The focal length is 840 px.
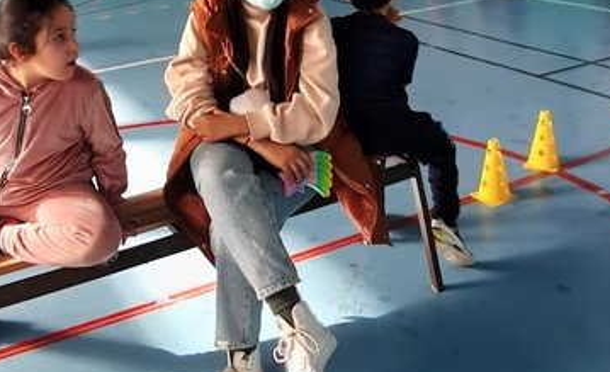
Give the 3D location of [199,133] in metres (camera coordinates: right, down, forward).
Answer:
(-0.31, -0.15, 2.44)

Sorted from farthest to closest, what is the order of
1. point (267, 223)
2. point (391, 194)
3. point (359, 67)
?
point (391, 194)
point (359, 67)
point (267, 223)

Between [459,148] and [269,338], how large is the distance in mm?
1814

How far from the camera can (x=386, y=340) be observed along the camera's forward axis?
2.64m

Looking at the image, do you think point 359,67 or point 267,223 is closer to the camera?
point 267,223

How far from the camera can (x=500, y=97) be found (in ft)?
15.9

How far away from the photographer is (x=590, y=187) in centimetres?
361

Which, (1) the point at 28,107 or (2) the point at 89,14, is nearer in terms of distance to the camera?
(1) the point at 28,107

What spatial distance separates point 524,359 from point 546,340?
0.42ft

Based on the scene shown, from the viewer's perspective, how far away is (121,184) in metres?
2.53

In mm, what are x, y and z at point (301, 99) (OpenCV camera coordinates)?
(-11, -251, 2464)

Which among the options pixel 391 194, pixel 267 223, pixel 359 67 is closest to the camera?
pixel 267 223

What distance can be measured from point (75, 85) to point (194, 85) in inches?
13.7

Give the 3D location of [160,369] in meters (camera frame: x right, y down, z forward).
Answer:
(-0.45, 0.57, 2.56)

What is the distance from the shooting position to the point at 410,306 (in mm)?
2811

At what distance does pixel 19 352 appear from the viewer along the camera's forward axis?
268cm

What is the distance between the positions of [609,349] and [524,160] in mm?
1558

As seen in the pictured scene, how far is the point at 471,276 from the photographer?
2.99 meters

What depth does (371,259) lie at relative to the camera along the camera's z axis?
3.15 m

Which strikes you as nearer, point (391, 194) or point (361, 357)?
point (361, 357)

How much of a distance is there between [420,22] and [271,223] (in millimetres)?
4891

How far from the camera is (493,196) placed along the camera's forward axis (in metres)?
3.52

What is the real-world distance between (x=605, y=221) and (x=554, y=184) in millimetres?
405
